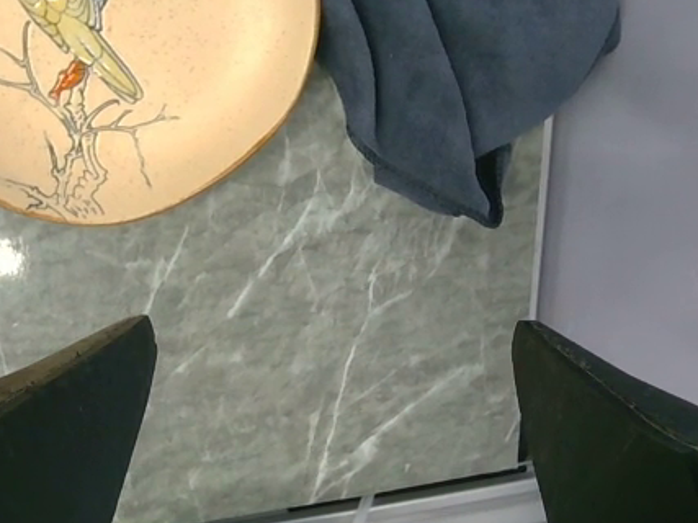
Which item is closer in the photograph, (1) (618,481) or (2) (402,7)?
(1) (618,481)

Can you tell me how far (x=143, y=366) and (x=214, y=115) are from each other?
19.5cm

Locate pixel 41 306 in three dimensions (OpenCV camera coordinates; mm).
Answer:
(-163, 24, 340)

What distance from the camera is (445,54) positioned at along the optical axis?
322 millimetres

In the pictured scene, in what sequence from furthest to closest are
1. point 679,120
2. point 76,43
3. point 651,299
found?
point 651,299, point 679,120, point 76,43

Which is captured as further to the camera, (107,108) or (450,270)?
(450,270)

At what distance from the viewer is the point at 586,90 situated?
390 millimetres

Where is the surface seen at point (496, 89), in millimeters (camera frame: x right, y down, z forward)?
(77, -90, 334)

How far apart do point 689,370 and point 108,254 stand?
12.20 inches

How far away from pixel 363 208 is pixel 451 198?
5.7 centimetres

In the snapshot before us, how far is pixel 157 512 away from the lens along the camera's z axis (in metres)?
0.396

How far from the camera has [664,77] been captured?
0.327m

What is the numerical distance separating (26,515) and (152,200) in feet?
0.762

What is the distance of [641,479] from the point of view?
0.272 feet

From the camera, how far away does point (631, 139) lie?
1.169ft

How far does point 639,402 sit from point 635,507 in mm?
15

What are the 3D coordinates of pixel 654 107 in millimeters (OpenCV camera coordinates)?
(162, -82, 337)

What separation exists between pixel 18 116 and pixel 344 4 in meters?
0.162

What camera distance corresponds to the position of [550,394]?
0.399 feet

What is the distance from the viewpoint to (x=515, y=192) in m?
0.387

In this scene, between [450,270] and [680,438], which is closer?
[680,438]

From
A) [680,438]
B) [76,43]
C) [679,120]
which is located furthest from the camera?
[679,120]

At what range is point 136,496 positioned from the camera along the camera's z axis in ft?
1.276
